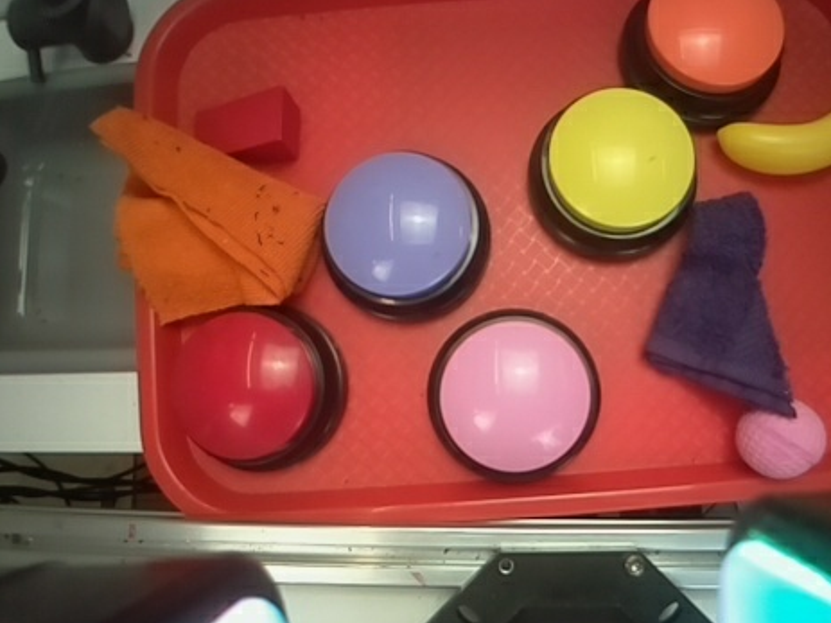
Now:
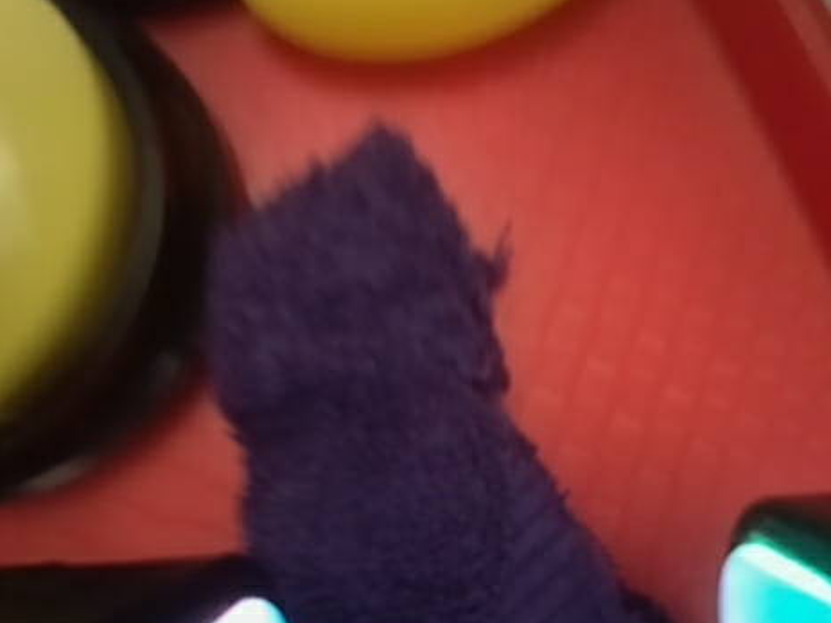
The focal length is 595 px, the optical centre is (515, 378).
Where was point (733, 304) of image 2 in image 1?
out of view
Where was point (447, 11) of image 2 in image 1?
[779, 165]
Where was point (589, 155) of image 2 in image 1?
[804, 225]
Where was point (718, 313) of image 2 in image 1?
[828, 294]
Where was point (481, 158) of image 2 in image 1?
[769, 213]
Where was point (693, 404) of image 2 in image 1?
[808, 319]
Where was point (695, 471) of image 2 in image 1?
[800, 341]
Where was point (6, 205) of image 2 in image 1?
[671, 181]
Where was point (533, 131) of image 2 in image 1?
[789, 211]
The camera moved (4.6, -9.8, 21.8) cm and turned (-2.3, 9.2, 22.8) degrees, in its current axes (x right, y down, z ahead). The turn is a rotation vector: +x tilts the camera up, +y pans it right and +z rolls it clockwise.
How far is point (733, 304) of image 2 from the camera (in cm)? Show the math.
Match in image 1: out of view, so can't triangulate
Depth by eye ~ 11.6 cm
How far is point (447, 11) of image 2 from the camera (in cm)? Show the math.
Match in image 1: (779, 165)
Lens distortion: too large to triangulate
Depth by eye ~ 9.9 cm
